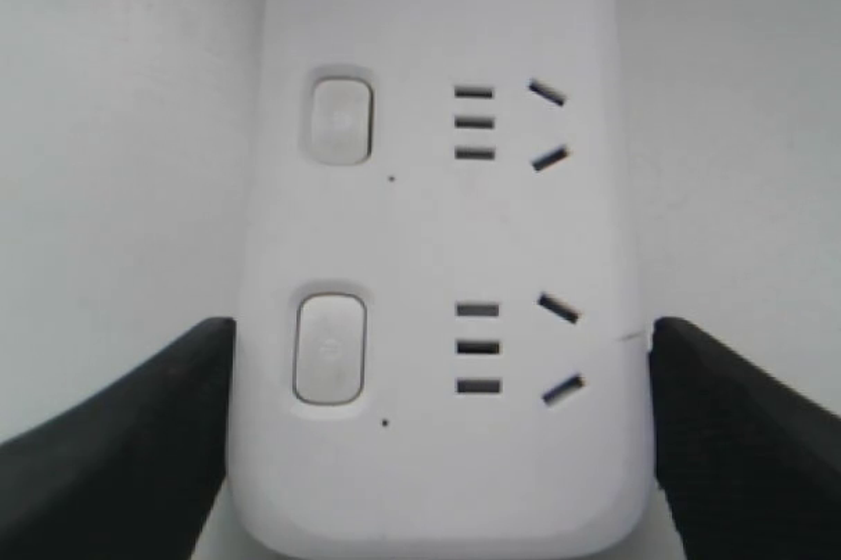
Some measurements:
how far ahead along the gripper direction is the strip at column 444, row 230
1.1 centimeters.
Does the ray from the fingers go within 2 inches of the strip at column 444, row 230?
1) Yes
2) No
1
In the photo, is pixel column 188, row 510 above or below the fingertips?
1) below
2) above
1
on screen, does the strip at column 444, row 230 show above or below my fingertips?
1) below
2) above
2
